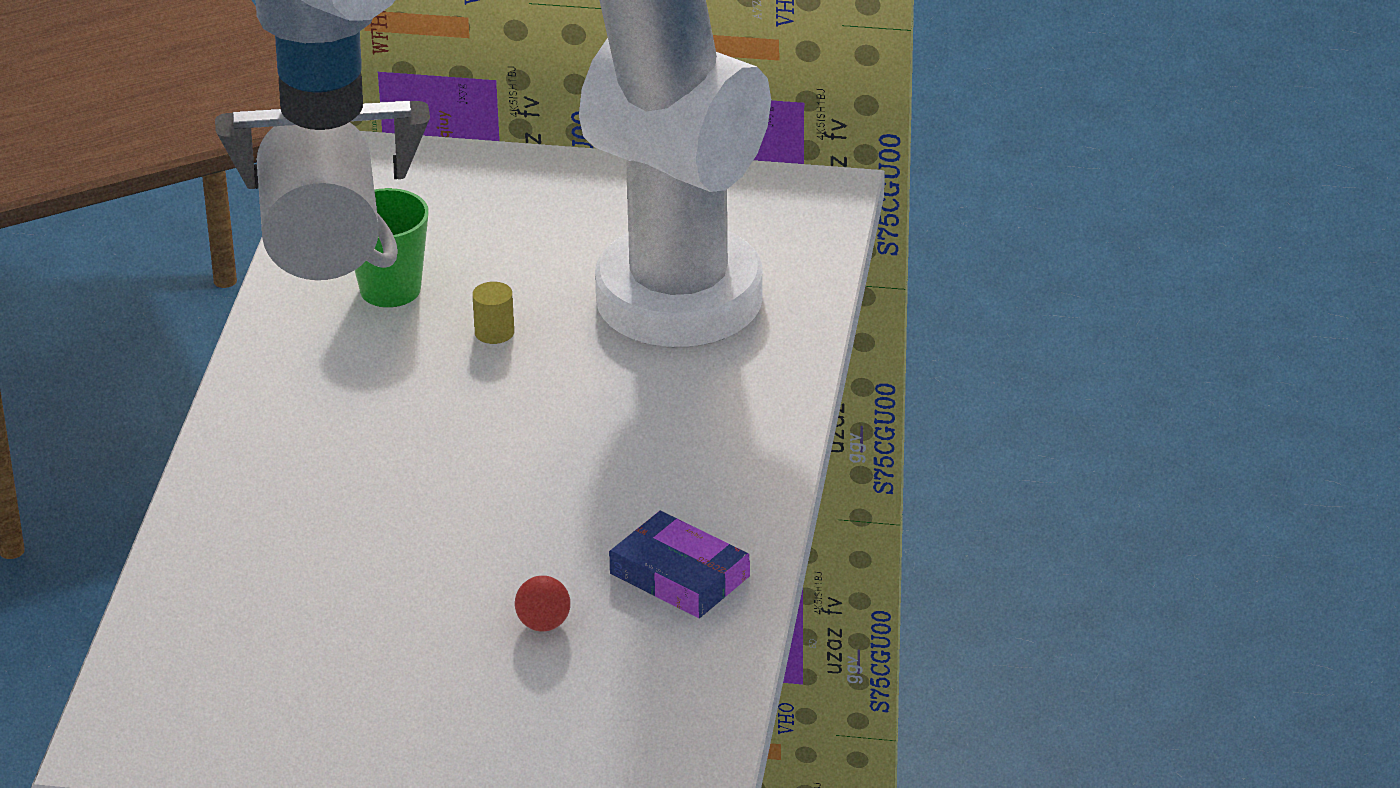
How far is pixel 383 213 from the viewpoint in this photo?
10.723 feet

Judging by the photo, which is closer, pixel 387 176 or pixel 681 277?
pixel 681 277

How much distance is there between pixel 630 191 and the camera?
3.18 metres

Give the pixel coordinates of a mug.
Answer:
(320,202)

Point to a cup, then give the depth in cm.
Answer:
[411, 250], 322.5 cm

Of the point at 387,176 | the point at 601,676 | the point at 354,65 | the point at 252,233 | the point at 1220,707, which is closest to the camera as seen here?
the point at 354,65

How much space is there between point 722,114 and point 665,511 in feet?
1.03

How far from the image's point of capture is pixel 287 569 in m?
3.00

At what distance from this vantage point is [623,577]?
2.98 m

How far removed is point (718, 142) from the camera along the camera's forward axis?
3.11 m

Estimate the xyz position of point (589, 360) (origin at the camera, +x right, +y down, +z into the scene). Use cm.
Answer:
(-8.9, -2.7, 319.8)

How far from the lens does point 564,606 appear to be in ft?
9.57

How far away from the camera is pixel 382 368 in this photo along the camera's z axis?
3194mm

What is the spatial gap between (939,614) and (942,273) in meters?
0.63

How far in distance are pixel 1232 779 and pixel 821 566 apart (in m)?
0.54

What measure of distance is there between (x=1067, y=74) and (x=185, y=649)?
7.933 feet

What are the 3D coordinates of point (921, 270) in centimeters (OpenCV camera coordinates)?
(26.6, -14.8, 476.9)

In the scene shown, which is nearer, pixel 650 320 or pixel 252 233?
pixel 650 320

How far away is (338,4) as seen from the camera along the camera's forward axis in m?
2.62
